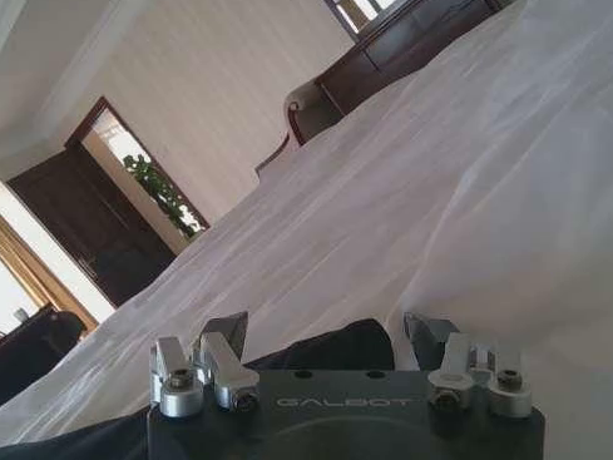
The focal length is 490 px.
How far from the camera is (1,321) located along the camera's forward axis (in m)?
4.690

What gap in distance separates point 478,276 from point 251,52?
384.9 cm

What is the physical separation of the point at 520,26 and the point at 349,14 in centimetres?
291.2

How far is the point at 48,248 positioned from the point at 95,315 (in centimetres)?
82.2

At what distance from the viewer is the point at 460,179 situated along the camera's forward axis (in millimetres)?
343

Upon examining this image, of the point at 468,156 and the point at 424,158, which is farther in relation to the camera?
the point at 424,158

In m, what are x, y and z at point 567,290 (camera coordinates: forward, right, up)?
(0.164, 0.087, -0.020)

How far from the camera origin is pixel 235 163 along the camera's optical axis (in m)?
4.346

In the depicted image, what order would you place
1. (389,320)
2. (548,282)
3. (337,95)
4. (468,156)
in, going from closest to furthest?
(548,282)
(389,320)
(468,156)
(337,95)

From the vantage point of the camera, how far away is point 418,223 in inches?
12.93

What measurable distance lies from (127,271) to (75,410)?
4.801 metres

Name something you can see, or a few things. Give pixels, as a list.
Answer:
- dark cloth (324, 350)

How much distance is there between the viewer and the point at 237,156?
4.301 meters

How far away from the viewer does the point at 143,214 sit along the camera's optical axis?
5.342 metres

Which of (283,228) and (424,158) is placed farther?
(283,228)

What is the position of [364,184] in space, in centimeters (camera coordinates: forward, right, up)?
(51.7, 6.1, 4.7)

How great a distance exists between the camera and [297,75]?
3.703 m

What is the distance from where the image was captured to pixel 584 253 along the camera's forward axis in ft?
0.565
